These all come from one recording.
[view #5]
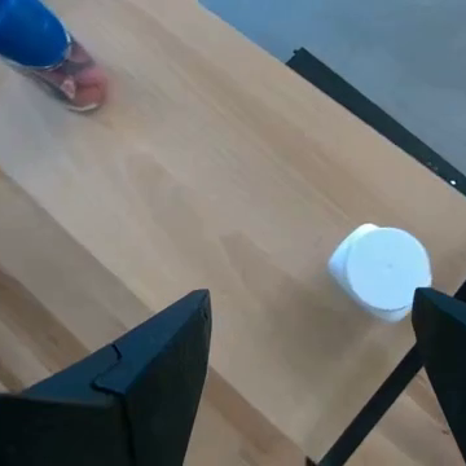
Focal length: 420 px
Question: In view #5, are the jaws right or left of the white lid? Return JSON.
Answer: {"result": "left"}

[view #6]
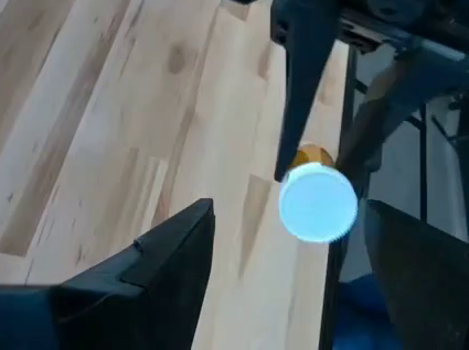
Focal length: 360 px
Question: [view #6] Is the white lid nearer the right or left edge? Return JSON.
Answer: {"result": "right"}

